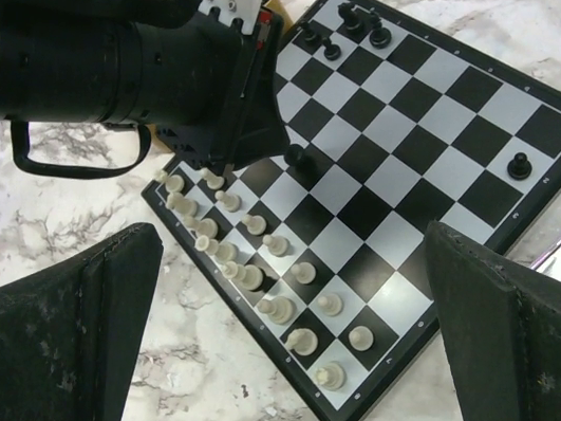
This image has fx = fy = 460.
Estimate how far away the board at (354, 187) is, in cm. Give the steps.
Actual size ≈ 28.1 cm
Opposite edges: (241, 318), (474, 49)
Size in the image = √((474 - 241)² + (318 - 49)²) = 356 px
Depth = focal length × actual size / size in the image = 460 × 28.1 / 356 = 36.3 cm
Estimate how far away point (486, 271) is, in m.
0.098
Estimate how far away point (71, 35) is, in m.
0.186
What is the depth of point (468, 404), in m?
0.110
